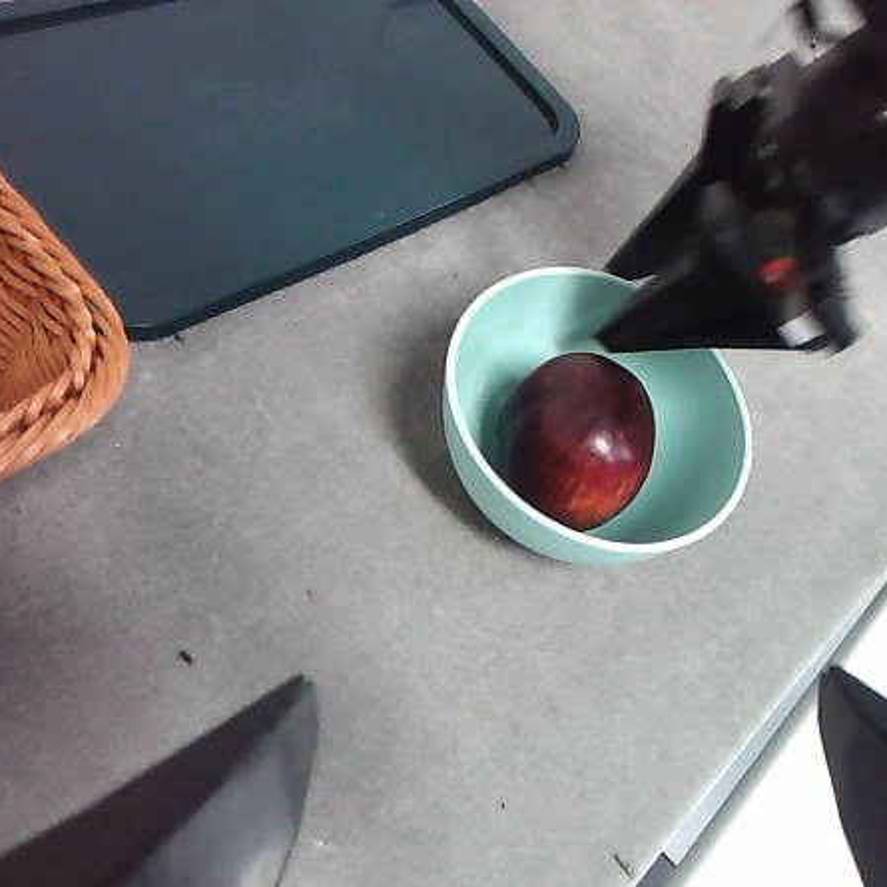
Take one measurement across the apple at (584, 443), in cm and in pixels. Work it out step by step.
True span ≈ 5.8 cm
Edges: (523, 381), (634, 493)
Apparent span = √((634 - 523)² + (493 - 381)²) = 158 px
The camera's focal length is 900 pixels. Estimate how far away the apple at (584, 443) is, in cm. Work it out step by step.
Distance = focal length · true span / apparent span = 900 · 5.8 / 158 = 33.0 cm
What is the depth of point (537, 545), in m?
0.323
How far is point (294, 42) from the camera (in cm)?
42.6
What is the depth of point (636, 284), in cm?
38.4
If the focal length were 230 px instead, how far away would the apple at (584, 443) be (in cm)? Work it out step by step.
Distance = focal length · true span / apparent span = 230 · 5.8 / 158 = 8.4 cm
